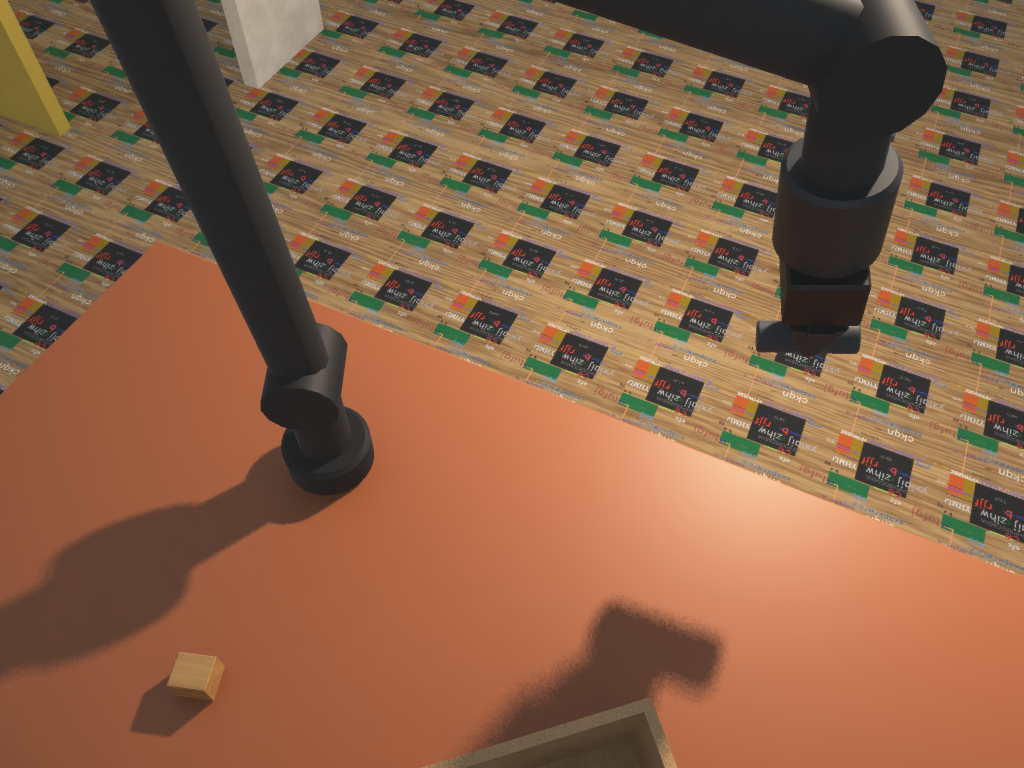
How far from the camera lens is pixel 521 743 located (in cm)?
52.3

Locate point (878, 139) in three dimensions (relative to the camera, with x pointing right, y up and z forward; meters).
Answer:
(0.187, 0.125, 0.424)

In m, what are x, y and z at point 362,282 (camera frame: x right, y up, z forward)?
(-0.329, 0.224, 1.830)

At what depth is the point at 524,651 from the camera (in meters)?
0.632

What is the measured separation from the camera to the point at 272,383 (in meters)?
0.594

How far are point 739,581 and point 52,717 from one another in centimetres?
52.5

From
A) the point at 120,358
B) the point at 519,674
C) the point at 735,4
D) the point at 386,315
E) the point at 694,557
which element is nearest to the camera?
the point at 735,4

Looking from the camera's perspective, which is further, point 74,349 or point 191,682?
point 74,349

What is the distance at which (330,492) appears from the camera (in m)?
0.699

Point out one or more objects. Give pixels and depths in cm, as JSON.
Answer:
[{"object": "block", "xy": [195, 676], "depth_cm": 59.4}]

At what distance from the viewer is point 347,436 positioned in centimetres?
68.7

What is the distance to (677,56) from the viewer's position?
7.703 feet

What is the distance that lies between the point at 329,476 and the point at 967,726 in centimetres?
51.7

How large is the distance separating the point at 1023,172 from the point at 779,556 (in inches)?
73.93

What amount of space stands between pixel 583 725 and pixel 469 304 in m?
1.333

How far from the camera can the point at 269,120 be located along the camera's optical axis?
84.81 inches

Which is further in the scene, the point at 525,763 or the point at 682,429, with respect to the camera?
the point at 682,429

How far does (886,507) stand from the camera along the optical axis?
5.003 feet
